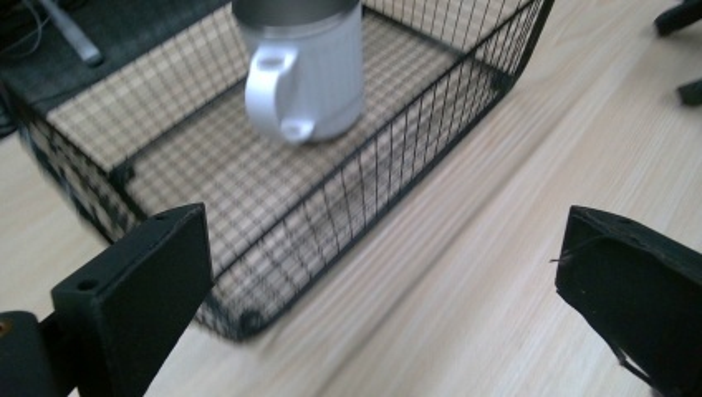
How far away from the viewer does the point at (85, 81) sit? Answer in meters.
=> ~1.447 meters
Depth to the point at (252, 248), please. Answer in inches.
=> ~6.4 inches
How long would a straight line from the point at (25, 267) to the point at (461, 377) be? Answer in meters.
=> ~0.328 meters
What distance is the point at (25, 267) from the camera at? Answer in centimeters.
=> ~27.5 centimeters
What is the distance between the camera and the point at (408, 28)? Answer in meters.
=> ~0.385 meters
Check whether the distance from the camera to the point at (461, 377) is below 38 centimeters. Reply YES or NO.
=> YES
